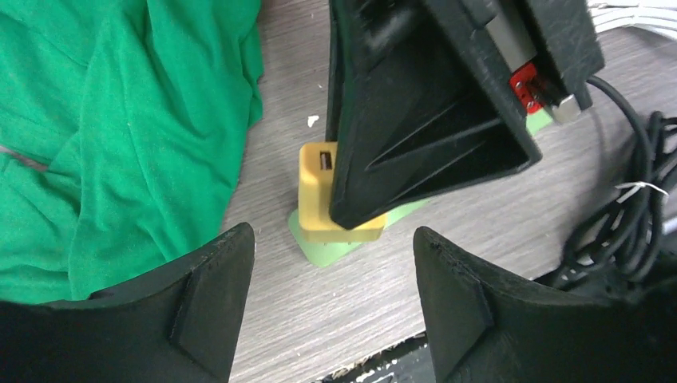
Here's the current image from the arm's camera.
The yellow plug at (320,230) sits 0.8 cm from the gripper's fingertips.
